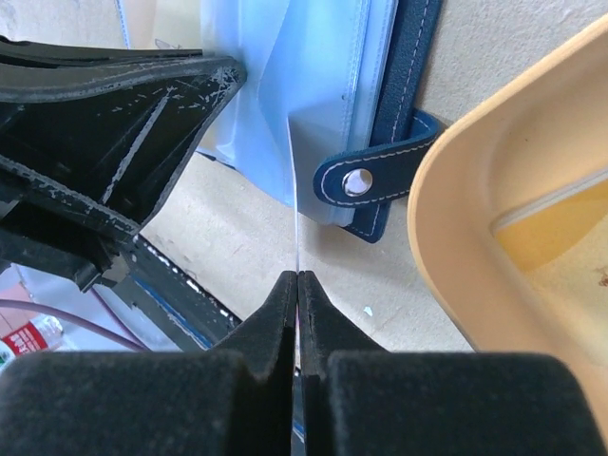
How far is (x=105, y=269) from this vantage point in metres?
0.149

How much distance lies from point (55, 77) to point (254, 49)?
2.80 inches

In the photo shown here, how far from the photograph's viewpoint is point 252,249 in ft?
0.820

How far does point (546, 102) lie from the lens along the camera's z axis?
4.43 inches

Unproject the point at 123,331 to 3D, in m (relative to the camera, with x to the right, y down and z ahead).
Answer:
(-0.215, 0.123, 0.487)

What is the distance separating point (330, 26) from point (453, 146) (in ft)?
0.215

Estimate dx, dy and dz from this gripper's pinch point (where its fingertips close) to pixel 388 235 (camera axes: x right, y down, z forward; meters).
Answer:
(0.038, -0.015, 0.028)

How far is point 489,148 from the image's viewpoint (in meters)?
0.124

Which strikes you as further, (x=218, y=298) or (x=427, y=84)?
(x=218, y=298)

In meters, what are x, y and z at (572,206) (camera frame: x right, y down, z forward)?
(0.073, -0.006, 0.112)

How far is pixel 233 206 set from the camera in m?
0.241

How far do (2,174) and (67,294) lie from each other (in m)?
0.487

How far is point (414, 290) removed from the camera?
18.3 centimetres

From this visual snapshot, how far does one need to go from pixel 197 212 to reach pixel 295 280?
159mm

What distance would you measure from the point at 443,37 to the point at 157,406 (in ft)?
0.429

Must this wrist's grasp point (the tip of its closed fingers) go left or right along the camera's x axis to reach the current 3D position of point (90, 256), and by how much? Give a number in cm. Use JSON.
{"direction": "left", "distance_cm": 7.5}

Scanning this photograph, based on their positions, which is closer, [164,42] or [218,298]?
[164,42]

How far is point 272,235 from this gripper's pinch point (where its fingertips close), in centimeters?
8.4

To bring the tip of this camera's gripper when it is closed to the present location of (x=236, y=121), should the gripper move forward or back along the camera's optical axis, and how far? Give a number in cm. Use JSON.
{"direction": "forward", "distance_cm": 3.9}

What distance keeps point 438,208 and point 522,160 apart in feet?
0.107

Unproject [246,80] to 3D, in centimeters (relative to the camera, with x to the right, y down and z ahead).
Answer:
(-2.4, -6.1, 17.2)

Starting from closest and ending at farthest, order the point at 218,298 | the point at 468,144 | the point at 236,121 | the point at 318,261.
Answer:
the point at 468,144 → the point at 236,121 → the point at 318,261 → the point at 218,298

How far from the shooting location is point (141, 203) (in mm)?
166

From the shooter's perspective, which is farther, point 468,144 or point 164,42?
point 164,42

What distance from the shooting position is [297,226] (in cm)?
20.8

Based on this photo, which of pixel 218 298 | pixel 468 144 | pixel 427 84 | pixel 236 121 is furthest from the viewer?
pixel 218 298

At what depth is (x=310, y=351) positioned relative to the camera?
0.077 metres
